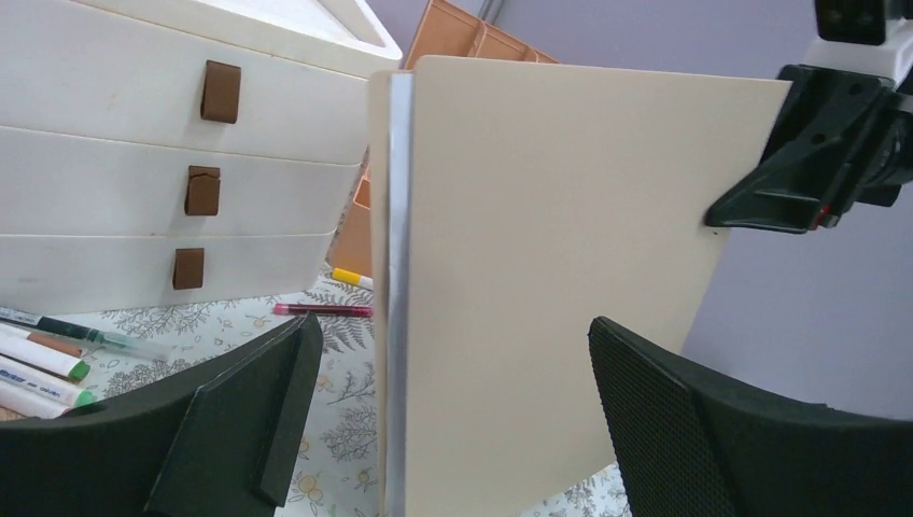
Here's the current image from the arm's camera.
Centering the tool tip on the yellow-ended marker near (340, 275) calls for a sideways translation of 12.9 cm left.
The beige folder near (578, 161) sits 11.6 cm from the gripper's fingertips.
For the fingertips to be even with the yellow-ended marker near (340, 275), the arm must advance 23.9 cm.
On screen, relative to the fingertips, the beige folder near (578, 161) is higher.
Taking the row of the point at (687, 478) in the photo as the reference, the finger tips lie above it.
